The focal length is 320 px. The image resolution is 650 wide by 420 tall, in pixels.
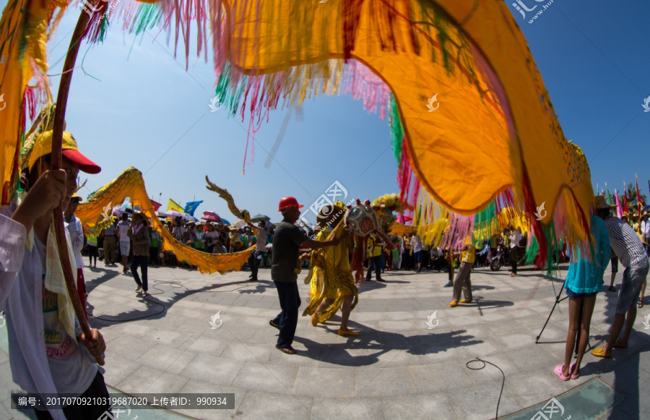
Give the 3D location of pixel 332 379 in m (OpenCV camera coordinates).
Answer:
(0.07, 1.54, 2.87)

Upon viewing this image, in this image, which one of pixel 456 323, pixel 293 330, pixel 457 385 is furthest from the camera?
pixel 456 323

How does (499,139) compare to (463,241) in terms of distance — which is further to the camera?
(463,241)

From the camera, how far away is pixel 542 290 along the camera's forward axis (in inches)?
246

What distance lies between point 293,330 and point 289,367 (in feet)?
1.48

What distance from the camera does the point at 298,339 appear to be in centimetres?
387

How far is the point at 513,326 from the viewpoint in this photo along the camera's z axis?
416cm

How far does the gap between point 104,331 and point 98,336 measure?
3058 millimetres

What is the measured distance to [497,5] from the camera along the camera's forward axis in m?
1.30

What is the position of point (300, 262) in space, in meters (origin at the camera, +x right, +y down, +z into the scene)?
(-0.31, 0.67, 4.04)

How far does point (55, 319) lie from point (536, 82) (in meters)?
2.41

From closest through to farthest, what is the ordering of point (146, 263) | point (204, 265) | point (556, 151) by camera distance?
point (556, 151) → point (146, 263) → point (204, 265)

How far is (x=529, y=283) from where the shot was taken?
7.43 m

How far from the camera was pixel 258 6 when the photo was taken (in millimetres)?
1176

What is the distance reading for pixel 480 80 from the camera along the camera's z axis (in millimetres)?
1423

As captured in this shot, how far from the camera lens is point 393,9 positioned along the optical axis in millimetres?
1296

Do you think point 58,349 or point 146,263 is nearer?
point 58,349

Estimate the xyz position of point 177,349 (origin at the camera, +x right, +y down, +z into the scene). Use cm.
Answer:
(-159, 150, 340)

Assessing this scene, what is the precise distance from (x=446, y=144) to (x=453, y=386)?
212 centimetres

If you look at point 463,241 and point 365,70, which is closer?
point 365,70

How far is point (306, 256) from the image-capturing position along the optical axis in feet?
15.1

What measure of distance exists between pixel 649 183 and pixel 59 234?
714 inches

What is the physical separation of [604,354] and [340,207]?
10.5ft
